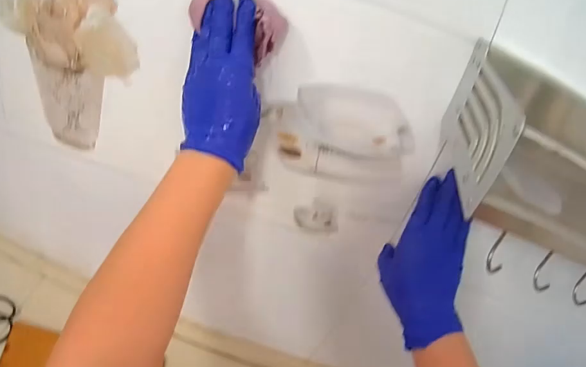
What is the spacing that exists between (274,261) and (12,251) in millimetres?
641

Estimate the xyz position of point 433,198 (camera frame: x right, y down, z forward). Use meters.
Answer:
(0.154, 0.015, 0.416)

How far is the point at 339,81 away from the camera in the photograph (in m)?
0.39

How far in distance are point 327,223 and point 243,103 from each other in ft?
0.68

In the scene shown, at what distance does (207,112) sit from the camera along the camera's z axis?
34.8cm

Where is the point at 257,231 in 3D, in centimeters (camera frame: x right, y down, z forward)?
(-4.8, 6.5, 53.6)

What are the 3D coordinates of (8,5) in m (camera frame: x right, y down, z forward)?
(-0.353, -0.239, 0.374)

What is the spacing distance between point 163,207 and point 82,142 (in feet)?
0.92

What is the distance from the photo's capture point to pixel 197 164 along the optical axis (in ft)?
1.09

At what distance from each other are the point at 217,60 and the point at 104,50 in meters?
0.16

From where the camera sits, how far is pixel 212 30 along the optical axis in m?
0.34

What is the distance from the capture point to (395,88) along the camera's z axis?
14.98 inches

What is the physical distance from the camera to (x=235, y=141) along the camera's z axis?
349 millimetres

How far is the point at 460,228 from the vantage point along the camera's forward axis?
402mm

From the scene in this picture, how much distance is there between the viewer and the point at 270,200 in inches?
19.48

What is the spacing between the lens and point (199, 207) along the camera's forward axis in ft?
1.03
